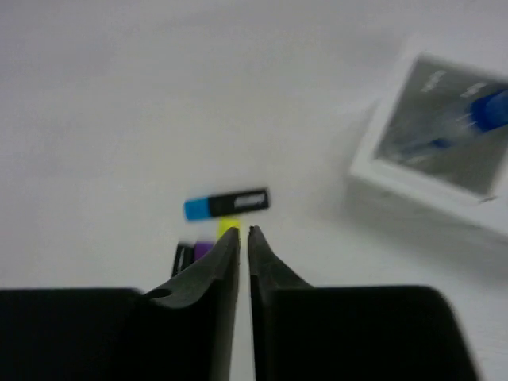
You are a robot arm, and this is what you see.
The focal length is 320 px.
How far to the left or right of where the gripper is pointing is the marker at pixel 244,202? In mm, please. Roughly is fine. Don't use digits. seven millimetres to the left
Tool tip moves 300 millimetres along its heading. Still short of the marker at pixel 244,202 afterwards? nope
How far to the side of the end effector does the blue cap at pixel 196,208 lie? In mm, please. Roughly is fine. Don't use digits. sixty-four millimetres to the left
